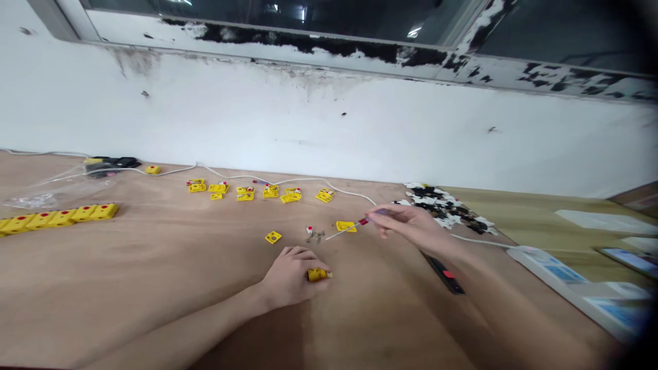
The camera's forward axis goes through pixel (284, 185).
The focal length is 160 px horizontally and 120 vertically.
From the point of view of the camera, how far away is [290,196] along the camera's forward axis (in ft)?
1.71

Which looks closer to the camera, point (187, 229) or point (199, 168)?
point (187, 229)

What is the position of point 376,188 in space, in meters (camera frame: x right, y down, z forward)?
(0.356, 0.016, 0.630)

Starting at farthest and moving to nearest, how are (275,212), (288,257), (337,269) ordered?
(275,212), (337,269), (288,257)

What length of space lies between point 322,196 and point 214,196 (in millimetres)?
345

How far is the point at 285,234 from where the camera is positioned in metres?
0.41

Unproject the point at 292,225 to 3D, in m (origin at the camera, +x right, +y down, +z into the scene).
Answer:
(0.023, 0.142, 0.435)

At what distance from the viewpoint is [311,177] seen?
641 mm

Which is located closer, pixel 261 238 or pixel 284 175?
pixel 261 238

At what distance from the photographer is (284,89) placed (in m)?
0.44

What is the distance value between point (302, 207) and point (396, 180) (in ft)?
1.50

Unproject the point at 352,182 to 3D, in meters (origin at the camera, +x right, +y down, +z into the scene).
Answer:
(0.273, -0.018, 0.653)

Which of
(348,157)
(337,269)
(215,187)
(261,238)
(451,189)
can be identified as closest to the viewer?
(337,269)

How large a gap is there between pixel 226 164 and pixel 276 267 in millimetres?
496

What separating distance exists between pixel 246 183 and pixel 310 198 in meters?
0.23

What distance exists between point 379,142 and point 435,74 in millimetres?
242

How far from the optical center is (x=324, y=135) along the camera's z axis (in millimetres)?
538

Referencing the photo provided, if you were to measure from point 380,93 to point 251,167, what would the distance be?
1.616 ft

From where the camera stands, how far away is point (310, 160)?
1.998 ft

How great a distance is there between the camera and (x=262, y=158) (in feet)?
2.00

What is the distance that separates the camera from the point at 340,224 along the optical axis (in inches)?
17.72

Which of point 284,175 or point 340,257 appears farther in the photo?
point 284,175

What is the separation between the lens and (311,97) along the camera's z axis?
44.9 centimetres
